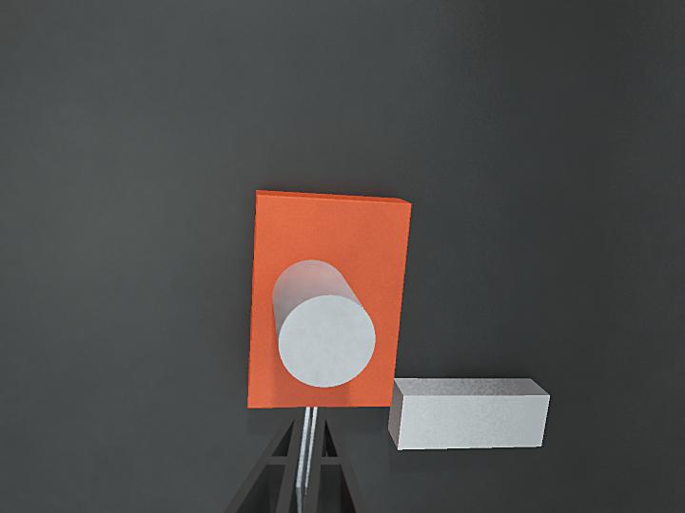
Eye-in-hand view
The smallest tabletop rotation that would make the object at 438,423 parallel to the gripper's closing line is 5°.
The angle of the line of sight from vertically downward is 16°.
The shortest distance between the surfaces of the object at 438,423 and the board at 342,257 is 0.2 inches.
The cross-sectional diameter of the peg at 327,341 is 1.1 inches.
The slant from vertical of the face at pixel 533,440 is 90°.
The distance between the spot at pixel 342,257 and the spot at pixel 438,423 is 3.1 inches.
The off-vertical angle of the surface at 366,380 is 90°.
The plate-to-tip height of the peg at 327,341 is 1.7 inches.
